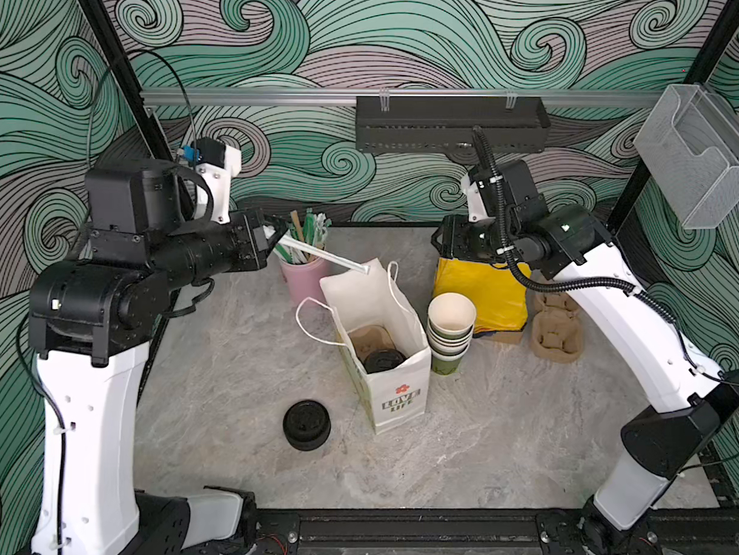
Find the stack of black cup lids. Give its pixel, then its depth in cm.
(307, 424), 83.4 cm
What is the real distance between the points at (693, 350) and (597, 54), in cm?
70.7
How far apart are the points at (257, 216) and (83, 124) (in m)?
0.597
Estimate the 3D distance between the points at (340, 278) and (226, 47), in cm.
52.4
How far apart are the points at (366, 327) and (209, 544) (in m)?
0.469
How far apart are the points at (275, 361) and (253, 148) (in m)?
0.526
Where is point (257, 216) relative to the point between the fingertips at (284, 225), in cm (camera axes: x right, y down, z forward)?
-0.8, -0.1, -9.8
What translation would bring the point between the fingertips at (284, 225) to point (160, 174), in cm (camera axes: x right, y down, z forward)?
-6.4, -2.9, -18.9
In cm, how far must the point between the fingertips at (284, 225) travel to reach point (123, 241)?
22.1
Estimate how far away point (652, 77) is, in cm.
95.5
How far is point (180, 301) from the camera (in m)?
1.075
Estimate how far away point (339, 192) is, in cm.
118.0
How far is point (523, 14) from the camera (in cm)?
85.5
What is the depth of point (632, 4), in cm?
84.5
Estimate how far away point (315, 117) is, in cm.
102.1
